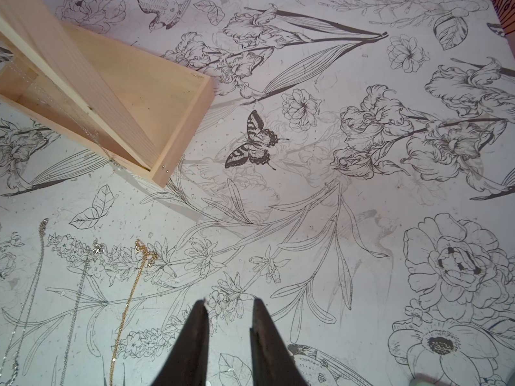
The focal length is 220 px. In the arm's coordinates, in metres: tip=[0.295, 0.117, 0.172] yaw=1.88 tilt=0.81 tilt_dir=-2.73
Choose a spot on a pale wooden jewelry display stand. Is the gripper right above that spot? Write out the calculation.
Pale wooden jewelry display stand: at (137, 99)
Spot straight below the gripper: (242, 287)
Error right in the image ≈ -0.159 m
Error up in the image ≈ 0.248 m
Image right, in the arm's axes = (cos(yaw), sin(yaw)) = (cos(1.88), sin(1.88)) = (-0.304, 0.953)
Image up, in the arm's axes = (-sin(yaw), cos(yaw)) = (-0.953, -0.304)
Move = error right × image right + error up × image up = -0.159 × (-0.304, 0.953) + 0.248 × (-0.953, -0.304) = (-0.188, -0.227) m
New position = tip + move = (0.295, 0.117) + (-0.188, -0.227) = (0.107, -0.110) m
Distance to move = √((-0.188)² + (-0.227)²) = 0.295 m
Lined up (within 0.02 m)? 0.295 ≥ 0.02, so no
